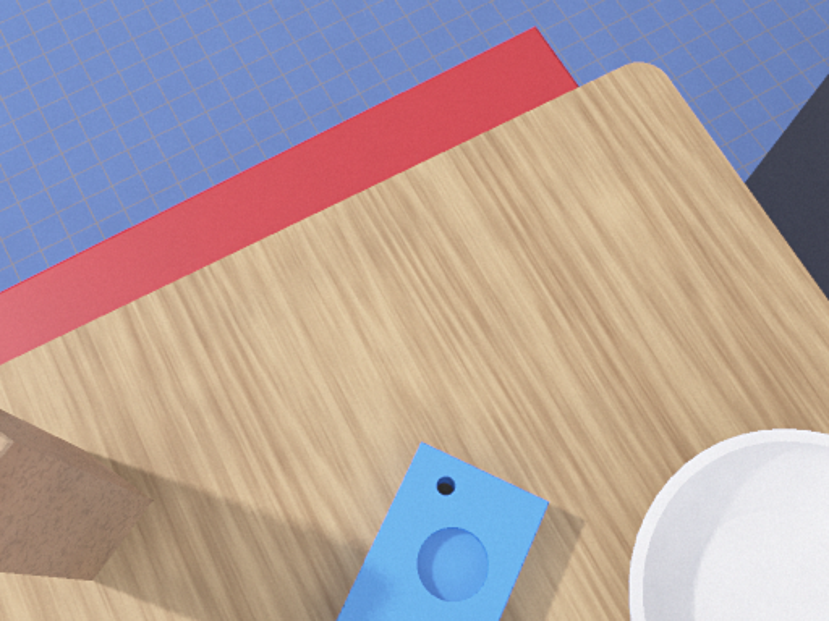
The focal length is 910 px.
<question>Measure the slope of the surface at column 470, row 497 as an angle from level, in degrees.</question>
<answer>0</answer>
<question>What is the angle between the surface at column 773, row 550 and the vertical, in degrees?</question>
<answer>90</answer>
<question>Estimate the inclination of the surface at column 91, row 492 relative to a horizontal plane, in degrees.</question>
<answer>90</answer>
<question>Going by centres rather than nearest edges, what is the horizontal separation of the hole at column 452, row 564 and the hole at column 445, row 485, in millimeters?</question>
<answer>27</answer>
